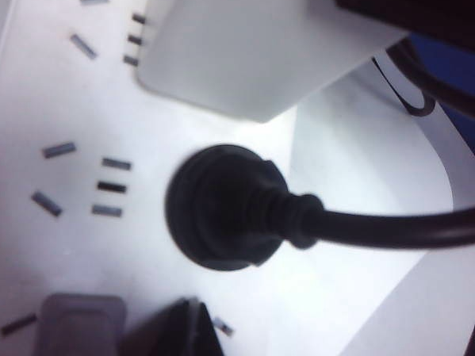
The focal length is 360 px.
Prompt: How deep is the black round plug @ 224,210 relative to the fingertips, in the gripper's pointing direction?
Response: 0.014 m

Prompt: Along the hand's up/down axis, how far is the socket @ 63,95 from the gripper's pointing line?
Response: 0.049 m up

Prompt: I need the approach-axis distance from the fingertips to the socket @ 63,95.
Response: 0.030 m

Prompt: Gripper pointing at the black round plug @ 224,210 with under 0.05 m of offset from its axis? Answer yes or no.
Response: yes

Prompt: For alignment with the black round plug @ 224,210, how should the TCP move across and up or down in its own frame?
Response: 0.008 m right, 0.022 m up

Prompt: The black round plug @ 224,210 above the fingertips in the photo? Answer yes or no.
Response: yes

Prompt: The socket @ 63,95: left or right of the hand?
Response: left

